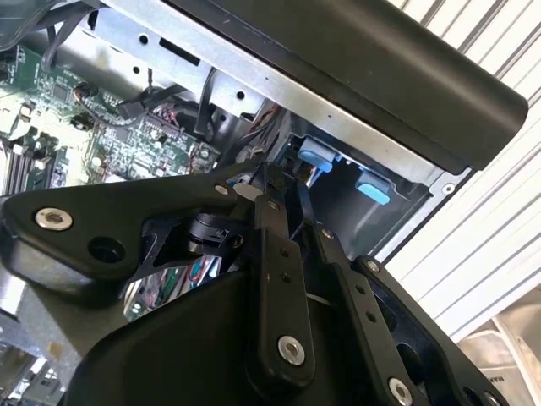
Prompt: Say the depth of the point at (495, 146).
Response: 0.131 m

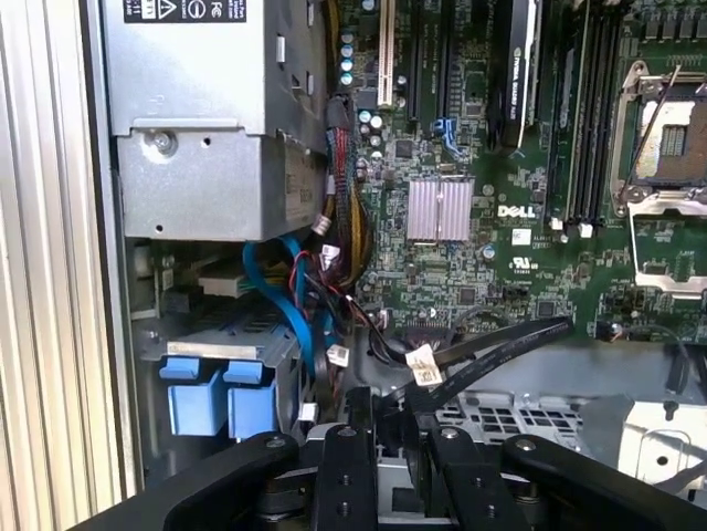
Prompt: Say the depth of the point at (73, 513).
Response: 0.414 m

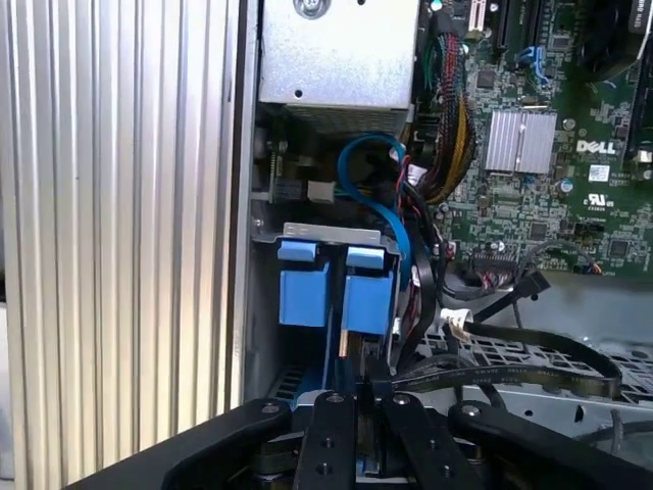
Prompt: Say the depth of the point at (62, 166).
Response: 0.361 m

